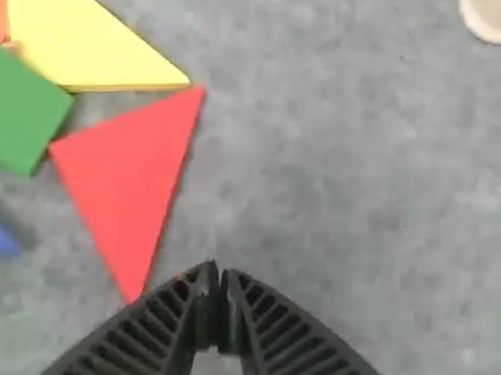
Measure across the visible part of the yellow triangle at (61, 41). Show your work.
Real size ≈ 3.6 cm
Edges: (38, 70), (95, 1)
Size in pixels = √((95 − 38)² + (70 − 1)²) = 89 px
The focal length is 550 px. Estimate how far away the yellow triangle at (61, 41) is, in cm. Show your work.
Depth = focal length × real size / size in pixels = 550 × 3.6 / 89 = 22.2 cm
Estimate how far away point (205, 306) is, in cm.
11.3
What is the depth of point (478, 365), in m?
0.243
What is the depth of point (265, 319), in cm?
10.8
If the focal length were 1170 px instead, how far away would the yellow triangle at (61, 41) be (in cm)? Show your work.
Depth = focal length × real size / size in pixels = 1170 × 3.6 / 89 = 47.3 cm
